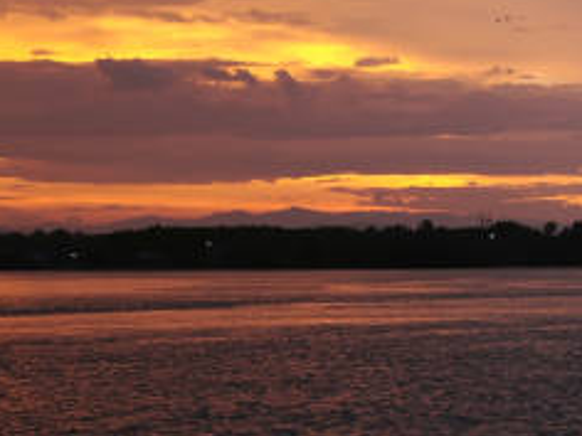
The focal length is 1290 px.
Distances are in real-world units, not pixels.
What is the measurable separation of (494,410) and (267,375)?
18.4 m

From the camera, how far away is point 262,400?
163 ft

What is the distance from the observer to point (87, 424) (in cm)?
4203

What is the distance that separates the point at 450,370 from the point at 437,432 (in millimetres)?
24565

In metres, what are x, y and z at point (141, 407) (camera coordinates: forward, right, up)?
(47.32, -5.44, -6.95)

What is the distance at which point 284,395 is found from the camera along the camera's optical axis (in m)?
51.4

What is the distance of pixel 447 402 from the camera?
47731 mm

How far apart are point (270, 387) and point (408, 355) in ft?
68.3

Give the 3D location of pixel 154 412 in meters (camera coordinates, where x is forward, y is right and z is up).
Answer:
(45.51, -4.80, -6.86)

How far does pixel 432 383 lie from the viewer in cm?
5637

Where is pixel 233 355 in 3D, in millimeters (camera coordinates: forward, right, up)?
(75448, -3365, -8085)

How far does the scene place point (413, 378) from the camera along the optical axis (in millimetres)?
58965

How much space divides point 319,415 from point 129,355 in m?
34.6

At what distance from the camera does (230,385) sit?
185ft

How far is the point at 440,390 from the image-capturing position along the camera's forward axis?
173 feet

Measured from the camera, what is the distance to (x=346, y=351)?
78989 mm

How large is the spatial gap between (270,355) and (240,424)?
111ft

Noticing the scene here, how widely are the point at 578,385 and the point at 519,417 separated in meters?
12.1
